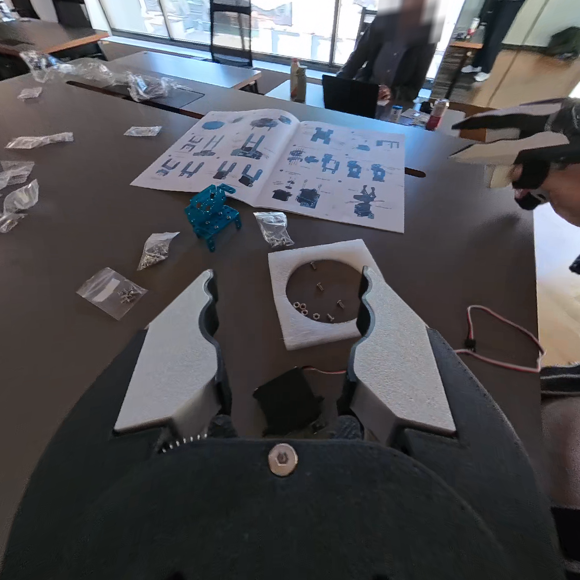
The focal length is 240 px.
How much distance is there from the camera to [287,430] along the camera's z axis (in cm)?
17.6

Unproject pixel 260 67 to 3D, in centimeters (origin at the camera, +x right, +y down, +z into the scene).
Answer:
(-35.8, -270.1, 295.8)

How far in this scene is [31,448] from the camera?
7.35 inches

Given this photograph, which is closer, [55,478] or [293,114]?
[55,478]

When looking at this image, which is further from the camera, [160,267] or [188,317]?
[160,267]

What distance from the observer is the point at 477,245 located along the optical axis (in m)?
0.310

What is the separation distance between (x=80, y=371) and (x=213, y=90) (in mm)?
689

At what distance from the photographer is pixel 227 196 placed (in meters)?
0.349

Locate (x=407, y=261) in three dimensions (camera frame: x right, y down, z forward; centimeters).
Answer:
(14.1, -3.5, 29.4)

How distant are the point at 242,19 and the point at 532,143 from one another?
2.860m

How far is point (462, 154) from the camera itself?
288 mm

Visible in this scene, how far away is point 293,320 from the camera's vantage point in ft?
0.773

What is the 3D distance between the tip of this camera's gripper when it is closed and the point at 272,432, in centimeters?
12.0

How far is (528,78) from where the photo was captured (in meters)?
2.717

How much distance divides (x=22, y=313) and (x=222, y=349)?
21.6 cm

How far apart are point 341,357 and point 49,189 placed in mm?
491

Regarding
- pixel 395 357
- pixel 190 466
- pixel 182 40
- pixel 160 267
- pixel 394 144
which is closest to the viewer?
pixel 190 466

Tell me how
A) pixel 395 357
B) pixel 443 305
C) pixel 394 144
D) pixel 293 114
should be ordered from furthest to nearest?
pixel 293 114 > pixel 394 144 > pixel 443 305 > pixel 395 357

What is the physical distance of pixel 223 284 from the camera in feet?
0.900

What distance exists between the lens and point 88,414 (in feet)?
0.205

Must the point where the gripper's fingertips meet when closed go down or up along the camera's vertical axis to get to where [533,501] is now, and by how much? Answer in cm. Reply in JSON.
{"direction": "down", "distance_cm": 5.5}

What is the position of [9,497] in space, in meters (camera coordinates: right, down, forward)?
(-0.196, 0.145, 0.170)

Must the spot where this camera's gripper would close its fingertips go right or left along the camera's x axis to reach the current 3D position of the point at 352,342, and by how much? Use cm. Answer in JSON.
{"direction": "right", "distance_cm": 6.1}

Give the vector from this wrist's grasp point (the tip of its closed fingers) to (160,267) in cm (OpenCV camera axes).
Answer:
(-15.2, -1.2, 13.4)

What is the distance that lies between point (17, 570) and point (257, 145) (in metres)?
0.486

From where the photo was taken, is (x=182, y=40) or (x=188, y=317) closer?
(x=188, y=317)

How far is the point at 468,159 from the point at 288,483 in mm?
372
